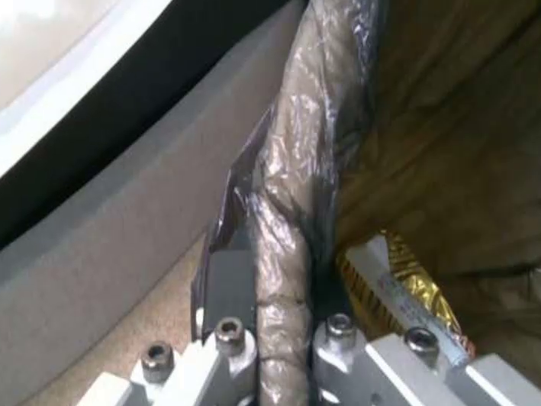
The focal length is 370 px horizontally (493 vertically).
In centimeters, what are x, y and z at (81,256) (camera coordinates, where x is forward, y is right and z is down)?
(48.3, -25.7, 5.4)

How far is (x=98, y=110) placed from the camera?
43.4cm

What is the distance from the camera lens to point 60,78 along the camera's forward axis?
350mm

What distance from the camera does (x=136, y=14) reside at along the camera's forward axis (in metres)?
0.385

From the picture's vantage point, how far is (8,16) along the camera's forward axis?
32.5cm

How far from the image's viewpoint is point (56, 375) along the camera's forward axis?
1.831 feet

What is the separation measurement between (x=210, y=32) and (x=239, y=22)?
0.079 meters

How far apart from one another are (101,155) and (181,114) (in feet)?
0.474

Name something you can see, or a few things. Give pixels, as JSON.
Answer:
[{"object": "gold wrapper", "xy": [394, 294]}]

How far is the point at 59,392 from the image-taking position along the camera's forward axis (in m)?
0.553

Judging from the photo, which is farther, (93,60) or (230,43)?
(230,43)

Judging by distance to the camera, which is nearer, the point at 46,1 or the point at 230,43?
the point at 46,1

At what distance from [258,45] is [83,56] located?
0.384 meters

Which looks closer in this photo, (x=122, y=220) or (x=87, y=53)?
(x=87, y=53)

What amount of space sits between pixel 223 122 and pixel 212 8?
0.480 feet

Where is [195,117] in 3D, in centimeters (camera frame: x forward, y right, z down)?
(59.1, -11.9, -10.1)

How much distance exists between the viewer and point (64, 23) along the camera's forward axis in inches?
14.07

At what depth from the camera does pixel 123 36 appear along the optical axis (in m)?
0.374
